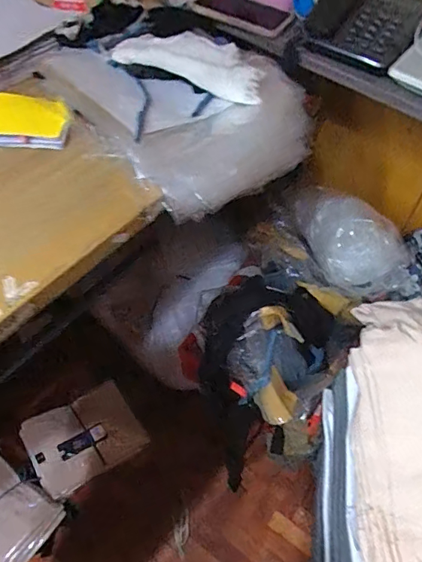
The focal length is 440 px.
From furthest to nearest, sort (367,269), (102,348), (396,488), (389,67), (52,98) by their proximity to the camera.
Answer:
(102,348) > (367,269) > (52,98) > (389,67) > (396,488)

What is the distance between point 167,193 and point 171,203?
21 mm

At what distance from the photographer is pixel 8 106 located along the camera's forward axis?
68.1 centimetres

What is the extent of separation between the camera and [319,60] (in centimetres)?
66.8

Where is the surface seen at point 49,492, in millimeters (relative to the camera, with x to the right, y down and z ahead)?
(-408, 539, 1114)

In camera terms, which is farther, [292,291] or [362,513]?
[292,291]

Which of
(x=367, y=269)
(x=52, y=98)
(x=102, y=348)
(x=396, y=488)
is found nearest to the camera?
(x=396, y=488)

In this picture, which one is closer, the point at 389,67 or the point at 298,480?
the point at 389,67

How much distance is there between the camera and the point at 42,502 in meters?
1.111

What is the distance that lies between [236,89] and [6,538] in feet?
3.715

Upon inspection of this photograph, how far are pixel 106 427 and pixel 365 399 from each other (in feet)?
2.563

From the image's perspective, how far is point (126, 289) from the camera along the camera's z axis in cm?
127.8

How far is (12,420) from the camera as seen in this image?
4.328 feet

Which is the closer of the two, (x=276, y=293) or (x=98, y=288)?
(x=276, y=293)

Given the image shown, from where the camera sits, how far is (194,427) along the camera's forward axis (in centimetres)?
125.4

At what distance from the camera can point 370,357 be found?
594mm

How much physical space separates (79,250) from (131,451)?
31.93 inches

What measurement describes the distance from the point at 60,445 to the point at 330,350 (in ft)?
2.418

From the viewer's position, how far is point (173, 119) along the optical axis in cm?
60.1

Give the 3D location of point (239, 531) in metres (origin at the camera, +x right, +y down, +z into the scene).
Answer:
(0.076, 0.658, 1.116)

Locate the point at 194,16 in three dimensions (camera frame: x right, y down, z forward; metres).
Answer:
(-0.026, -0.451, 0.779)

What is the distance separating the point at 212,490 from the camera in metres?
1.179

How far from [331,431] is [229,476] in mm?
565
